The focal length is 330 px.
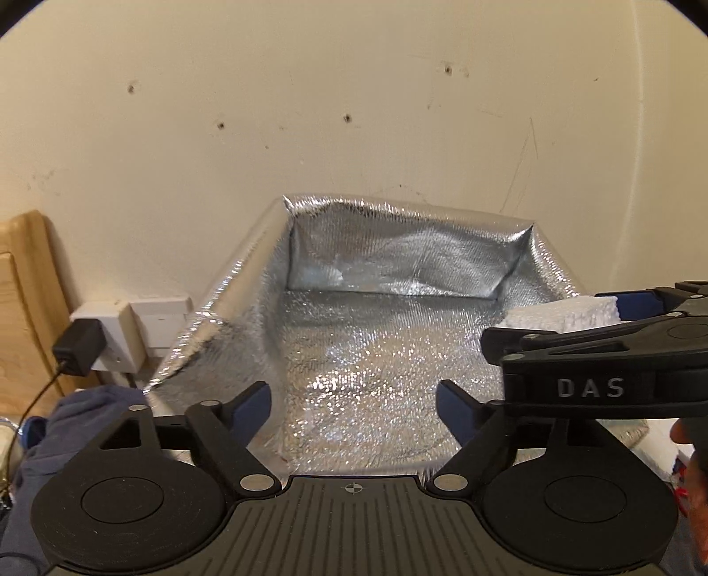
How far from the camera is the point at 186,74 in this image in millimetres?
237

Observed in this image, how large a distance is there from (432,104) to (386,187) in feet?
0.336

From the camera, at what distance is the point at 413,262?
32.5 centimetres

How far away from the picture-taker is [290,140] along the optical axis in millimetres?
290

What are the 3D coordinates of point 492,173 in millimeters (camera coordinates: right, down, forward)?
(156, -147, 327)

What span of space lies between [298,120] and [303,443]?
303 millimetres

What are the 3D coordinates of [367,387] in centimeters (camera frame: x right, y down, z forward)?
(1.4, 8.1, 31.4)

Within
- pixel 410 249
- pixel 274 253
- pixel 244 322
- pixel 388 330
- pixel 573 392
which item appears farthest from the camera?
pixel 388 330

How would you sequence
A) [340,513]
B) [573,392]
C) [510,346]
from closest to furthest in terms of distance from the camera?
[340,513], [573,392], [510,346]

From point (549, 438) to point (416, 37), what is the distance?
0.349 meters

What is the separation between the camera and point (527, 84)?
10.75 inches

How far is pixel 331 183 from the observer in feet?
1.042

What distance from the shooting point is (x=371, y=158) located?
309 millimetres

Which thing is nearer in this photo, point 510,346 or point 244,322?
point 510,346

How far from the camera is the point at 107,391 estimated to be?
30.8 cm

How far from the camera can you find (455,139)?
30.4cm

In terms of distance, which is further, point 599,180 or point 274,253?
point 599,180

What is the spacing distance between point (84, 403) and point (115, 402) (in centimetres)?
4.9

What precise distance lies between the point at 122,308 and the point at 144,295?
0.033 meters

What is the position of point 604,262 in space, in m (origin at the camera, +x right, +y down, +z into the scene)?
(0.393, -0.065, 0.403)

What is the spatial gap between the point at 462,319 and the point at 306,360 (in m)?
0.184

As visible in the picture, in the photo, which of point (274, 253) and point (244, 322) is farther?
point (274, 253)

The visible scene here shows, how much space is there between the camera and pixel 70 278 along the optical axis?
1.048ft
